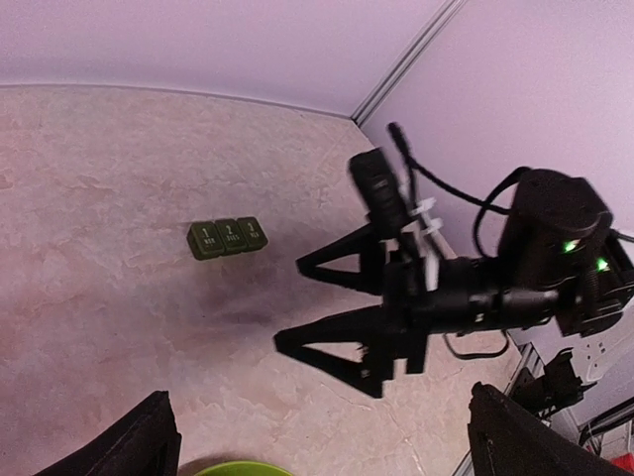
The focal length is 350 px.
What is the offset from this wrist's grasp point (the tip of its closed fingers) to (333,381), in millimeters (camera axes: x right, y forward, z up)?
(15, 267, -105)

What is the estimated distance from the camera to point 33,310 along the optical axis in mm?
225

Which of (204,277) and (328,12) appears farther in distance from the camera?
(328,12)

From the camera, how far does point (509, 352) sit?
2.020 feet

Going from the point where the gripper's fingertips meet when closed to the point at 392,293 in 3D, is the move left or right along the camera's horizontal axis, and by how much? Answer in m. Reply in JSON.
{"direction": "right", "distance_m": 0.047}

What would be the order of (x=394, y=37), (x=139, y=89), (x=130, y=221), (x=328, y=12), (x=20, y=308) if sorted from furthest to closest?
(x=394, y=37), (x=328, y=12), (x=139, y=89), (x=130, y=221), (x=20, y=308)

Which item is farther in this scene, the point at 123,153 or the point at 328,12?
the point at 328,12

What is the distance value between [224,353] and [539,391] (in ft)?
1.726

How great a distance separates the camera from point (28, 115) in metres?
0.323

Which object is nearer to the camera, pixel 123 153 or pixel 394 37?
pixel 123 153

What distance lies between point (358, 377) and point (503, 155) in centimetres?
67.7

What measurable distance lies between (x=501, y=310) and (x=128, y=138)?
0.462 meters

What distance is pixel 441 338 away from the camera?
1.696 ft

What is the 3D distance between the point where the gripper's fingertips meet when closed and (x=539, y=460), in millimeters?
61

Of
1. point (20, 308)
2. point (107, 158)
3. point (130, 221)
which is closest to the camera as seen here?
point (20, 308)

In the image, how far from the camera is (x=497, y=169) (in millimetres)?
714

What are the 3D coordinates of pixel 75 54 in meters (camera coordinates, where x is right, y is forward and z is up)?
(-0.364, 0.385, 0.276)

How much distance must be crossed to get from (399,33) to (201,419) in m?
0.845

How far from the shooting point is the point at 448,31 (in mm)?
730

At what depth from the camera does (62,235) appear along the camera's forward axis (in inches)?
11.08

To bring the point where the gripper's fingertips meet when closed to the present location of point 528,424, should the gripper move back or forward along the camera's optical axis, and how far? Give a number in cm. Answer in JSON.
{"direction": "back", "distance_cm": 2.9}

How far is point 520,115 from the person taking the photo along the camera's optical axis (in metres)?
0.657

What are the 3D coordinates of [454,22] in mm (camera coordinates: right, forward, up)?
(339, 714, 539)

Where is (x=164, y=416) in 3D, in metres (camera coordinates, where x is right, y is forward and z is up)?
(-0.046, 0.088, -0.053)

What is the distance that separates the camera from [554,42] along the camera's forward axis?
1.843 ft

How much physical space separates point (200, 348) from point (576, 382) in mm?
563

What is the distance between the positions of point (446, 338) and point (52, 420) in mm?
529
